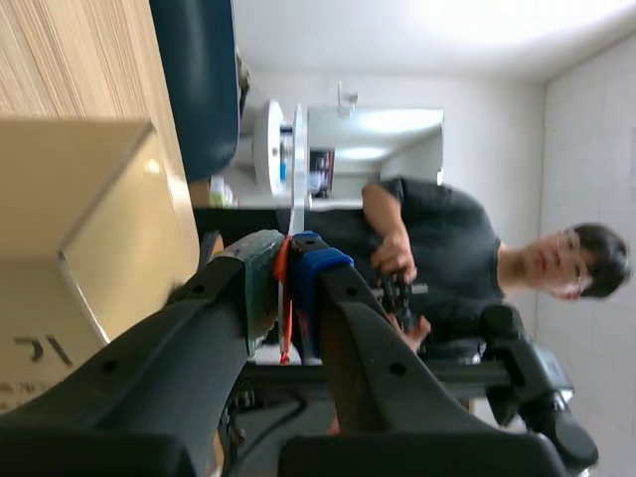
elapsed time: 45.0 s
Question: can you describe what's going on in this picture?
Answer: the view is turned sideways and looks out past two dark gripper fingers, with a cardboard box and a wood-grain surface on the left. on the right, a person in a dark t-shirt is holding a dark device in a room with pale walls.

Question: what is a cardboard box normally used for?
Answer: storing or shipping things

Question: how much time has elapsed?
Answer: 45.0 s

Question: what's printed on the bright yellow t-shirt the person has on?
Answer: the t-shirt is actually dark, not bright yellow.

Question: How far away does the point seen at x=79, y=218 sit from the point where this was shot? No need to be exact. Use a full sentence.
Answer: The camera is separated from the point seen at x=79, y=218 by 13 centimetres.

